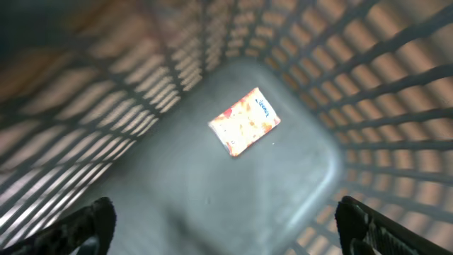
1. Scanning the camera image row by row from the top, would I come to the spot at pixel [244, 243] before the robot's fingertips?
No.
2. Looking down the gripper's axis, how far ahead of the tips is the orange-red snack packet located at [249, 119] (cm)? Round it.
22 centimetres ahead.
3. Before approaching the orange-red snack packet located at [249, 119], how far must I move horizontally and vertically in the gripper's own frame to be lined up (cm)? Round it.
Aligning the claw with the orange-red snack packet located at [249, 119] in gripper coordinates takes 3 centimetres right and 5 centimetres down.
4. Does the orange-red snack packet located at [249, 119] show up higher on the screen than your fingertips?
Yes.
